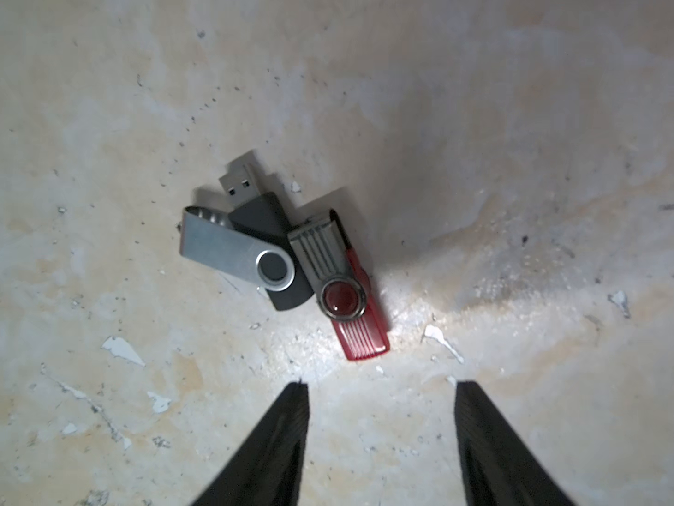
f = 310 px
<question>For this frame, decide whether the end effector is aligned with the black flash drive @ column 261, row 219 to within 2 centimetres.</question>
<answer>no</answer>
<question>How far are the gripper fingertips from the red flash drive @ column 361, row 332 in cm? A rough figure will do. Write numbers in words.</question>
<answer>three centimetres</answer>
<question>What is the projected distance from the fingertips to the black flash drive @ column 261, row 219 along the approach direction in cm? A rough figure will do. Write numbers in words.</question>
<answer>four centimetres</answer>
